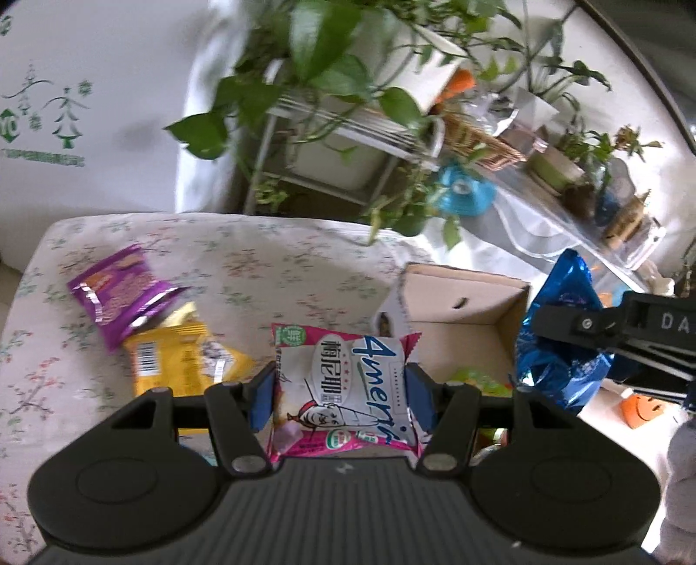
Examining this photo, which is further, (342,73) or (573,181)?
(573,181)

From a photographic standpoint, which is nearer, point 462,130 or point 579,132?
point 462,130

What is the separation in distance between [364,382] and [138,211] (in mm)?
383

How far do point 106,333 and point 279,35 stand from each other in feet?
0.95

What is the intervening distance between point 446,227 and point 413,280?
0.27 m

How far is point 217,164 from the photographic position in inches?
17.99

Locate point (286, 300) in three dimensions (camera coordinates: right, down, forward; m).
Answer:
(-0.060, 0.009, 0.332)

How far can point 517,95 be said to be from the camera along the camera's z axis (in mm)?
566

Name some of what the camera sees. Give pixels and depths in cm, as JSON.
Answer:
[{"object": "pink-and-white packet", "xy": [343, 382], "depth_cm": 12.9}]

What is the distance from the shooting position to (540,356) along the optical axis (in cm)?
13.4

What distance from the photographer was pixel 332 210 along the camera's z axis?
2.645ft

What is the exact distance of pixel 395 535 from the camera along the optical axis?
0.04 m

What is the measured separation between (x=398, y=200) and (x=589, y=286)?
0.32 metres

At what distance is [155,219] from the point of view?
348 mm

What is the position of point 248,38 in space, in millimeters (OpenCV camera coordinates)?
(-129, -342, 322)

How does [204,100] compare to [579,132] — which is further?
[579,132]

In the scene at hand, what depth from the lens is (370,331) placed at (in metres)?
0.34

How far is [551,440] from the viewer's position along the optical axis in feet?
0.20
